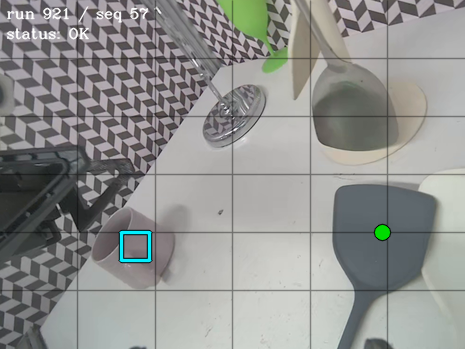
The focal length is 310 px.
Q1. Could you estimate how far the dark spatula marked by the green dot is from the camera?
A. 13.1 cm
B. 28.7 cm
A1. B

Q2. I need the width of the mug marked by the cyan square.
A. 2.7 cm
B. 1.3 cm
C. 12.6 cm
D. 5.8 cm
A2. C

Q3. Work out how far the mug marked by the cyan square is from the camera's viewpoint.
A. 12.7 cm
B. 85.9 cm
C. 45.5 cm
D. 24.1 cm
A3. C

